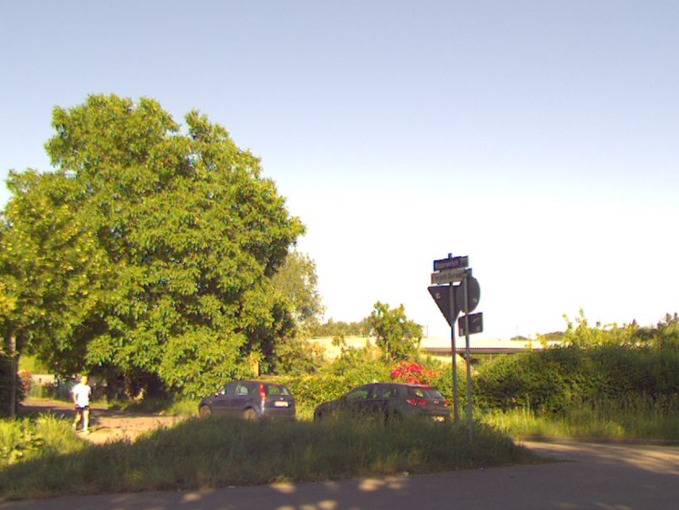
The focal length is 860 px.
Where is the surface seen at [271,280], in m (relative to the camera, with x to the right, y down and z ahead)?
(-3.23, 1.16, 40.80)

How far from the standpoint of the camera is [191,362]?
34.0 meters

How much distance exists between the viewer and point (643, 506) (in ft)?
27.2

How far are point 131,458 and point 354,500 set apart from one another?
3.42 m

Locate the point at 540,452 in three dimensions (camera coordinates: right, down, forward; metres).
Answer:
(2.99, 2.83, 12.75)

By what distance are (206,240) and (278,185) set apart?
4.62 metres

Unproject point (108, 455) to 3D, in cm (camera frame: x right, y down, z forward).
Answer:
(-285, 235, 1032)

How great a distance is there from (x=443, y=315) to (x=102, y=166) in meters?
24.5

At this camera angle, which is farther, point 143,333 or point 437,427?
point 143,333

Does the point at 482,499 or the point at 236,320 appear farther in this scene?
the point at 236,320

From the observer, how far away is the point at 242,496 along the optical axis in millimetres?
8526

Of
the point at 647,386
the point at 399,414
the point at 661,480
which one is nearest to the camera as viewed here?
the point at 661,480

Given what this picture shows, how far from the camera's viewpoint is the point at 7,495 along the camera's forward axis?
8301mm

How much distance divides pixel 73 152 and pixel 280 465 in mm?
29331

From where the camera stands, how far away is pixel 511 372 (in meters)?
26.5

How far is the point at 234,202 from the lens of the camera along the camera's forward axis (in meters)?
38.8

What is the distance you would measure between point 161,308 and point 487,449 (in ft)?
85.0

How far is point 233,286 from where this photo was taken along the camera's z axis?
1498 inches

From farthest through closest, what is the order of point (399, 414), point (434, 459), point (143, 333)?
point (143, 333), point (399, 414), point (434, 459)

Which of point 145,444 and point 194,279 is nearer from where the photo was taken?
point 145,444

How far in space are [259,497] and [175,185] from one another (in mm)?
29147

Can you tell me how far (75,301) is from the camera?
2392 cm

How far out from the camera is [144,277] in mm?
39802
